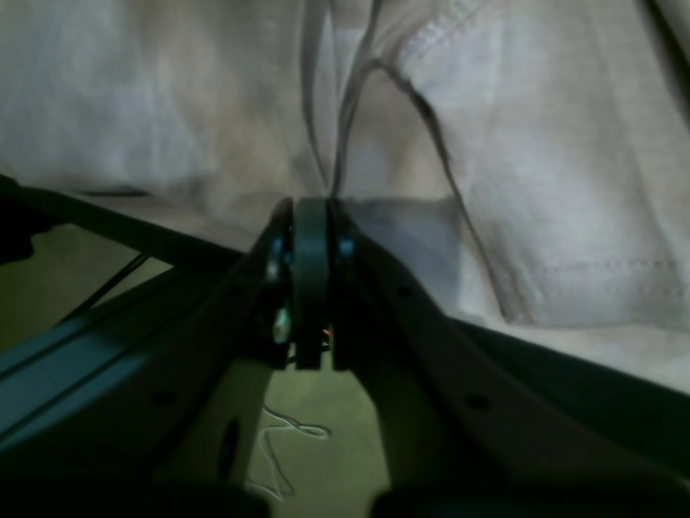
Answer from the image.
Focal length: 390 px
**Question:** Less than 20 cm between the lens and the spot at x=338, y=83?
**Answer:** yes

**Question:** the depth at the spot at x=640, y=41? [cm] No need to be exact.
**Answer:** ~9 cm

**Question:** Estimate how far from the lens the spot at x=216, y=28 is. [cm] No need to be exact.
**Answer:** ~11 cm

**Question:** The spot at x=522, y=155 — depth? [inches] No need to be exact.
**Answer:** ~4 in

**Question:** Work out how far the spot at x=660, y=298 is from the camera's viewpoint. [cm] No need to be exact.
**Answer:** ~10 cm

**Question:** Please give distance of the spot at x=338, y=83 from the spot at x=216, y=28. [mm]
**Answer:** ~42 mm

